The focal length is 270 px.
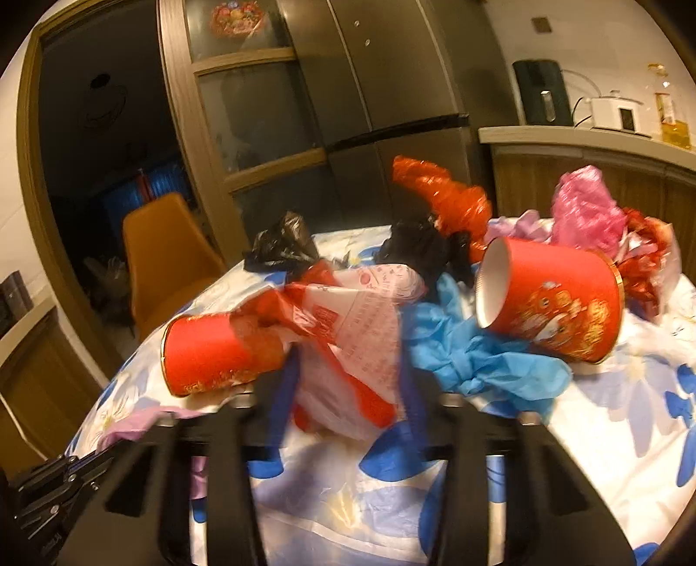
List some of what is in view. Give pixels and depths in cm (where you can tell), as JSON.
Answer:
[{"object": "red paper cup", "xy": [209, 357], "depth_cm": 16.6}, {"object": "crumpled blue glove", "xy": [474, 357], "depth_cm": 13.4}, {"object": "red-and-white plastic bag", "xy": [353, 331], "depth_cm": 10.1}, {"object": "red wrapper", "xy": [444, 196], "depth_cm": 23.6}, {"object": "pink bag", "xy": [587, 209]}]

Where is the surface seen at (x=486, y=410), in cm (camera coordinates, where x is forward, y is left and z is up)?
(12.7, -8.0, -7.2)

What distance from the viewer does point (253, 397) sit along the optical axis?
0.079m

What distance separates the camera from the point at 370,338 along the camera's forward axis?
3.98 inches

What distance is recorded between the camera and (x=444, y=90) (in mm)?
593

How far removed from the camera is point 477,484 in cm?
4.4

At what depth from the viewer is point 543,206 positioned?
25.75 inches

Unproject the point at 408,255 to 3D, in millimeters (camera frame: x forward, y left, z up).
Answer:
(206, -49, 23)

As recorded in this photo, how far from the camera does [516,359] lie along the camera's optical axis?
11.4 cm

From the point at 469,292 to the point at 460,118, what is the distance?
69.2 centimetres

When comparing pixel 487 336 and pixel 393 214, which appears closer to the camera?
pixel 487 336

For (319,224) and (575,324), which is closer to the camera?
(575,324)

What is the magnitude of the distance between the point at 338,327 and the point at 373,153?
3.283 feet

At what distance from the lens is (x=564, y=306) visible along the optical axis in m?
0.101

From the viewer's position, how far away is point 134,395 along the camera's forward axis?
190 millimetres

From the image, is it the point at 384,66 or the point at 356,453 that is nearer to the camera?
the point at 356,453

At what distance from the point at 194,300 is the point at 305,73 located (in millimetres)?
1166

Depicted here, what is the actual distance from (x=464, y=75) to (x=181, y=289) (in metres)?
1.448
